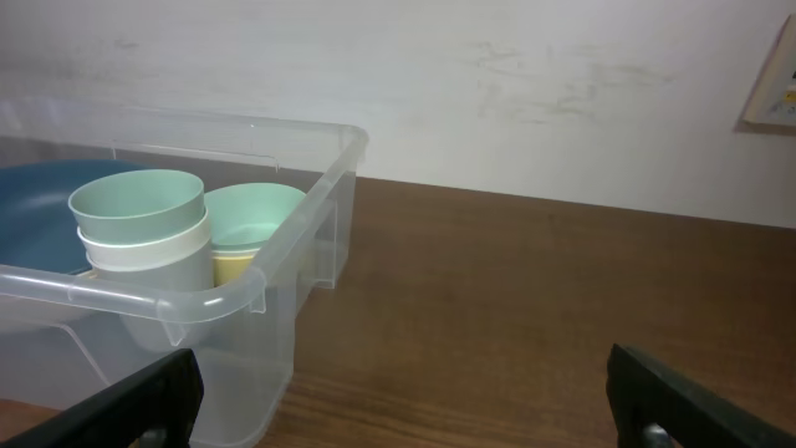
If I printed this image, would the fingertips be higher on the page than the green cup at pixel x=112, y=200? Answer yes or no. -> No.
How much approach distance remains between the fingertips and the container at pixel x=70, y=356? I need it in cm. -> 9.2 centimetres.
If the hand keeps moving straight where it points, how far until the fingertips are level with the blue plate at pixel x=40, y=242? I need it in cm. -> 26.7 centimetres.
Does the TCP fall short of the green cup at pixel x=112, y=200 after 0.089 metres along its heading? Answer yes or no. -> Yes.
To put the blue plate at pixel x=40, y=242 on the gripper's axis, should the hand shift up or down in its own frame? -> Down.
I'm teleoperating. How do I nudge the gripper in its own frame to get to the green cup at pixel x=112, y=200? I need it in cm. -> 19.7 centimetres left, 3.1 centimetres down, 18.6 centimetres forward.
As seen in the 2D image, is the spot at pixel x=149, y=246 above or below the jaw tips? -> Above.
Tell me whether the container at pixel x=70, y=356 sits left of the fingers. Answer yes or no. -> Yes.
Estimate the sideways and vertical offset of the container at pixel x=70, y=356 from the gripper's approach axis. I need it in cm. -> 17.4 centimetres left, 8.3 centimetres down.
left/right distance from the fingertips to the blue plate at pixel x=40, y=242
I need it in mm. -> 342 millimetres left.
